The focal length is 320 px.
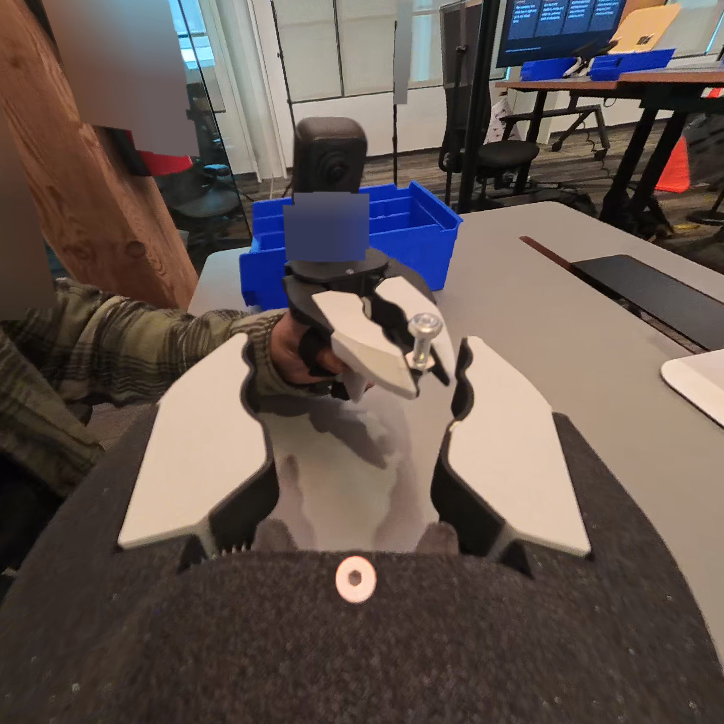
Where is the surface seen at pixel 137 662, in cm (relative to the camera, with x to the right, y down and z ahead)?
(-2.9, 3.8, 4.1)

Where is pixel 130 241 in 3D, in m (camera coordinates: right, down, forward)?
(-0.450, -0.236, 0.614)

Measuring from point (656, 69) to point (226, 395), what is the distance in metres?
2.54

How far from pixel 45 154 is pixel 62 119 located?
6.7 centimetres

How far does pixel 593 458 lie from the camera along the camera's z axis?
7.5cm

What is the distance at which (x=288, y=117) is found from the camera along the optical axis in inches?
154.22

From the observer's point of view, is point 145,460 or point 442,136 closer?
point 145,460

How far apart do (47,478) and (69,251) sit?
0.57 meters

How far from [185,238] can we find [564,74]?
282.0cm

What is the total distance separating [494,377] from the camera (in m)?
0.10

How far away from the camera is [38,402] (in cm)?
24.3

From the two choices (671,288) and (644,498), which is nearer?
(644,498)

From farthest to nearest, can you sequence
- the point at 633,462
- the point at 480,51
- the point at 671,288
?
the point at 480,51
the point at 671,288
the point at 633,462

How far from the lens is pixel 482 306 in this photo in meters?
0.44

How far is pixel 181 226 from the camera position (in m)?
2.15

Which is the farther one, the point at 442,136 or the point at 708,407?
the point at 442,136

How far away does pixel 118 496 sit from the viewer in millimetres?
64

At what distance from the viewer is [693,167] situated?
6.502 ft

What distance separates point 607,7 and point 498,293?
4696 mm

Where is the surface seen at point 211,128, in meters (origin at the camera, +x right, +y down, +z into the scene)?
(-0.891, -1.388, 1.866)

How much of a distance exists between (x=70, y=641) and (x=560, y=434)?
0.328ft

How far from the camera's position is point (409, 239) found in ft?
1.32

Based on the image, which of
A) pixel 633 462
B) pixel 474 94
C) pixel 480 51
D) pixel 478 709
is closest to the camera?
pixel 478 709
